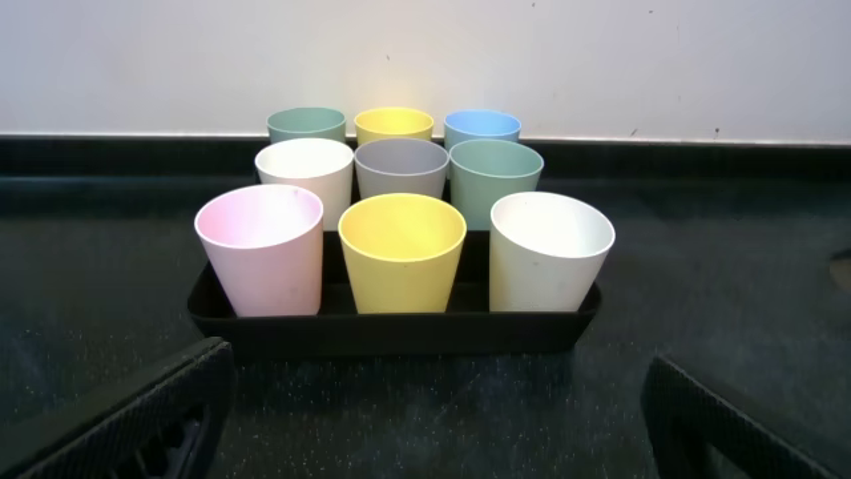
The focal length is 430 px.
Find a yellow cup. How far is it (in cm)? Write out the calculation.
Pixel: (403, 228)
Opposite edges: (402, 193), (404, 311)
Size in pixels = sqrt((404 - 402)**2 + (311 - 193)**2) = 118 px
Real size ~ 7.7 cm
Distance from the camera = focal length * real size / size in pixels = 430 * 7.7 / 118 = 28.1 cm
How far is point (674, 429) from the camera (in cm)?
8.5
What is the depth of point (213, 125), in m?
0.47
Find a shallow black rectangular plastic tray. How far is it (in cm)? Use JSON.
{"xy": [468, 330], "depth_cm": 27.3}
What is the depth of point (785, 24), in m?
0.45
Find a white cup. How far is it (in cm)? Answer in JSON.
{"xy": [551, 232], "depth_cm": 29.3}
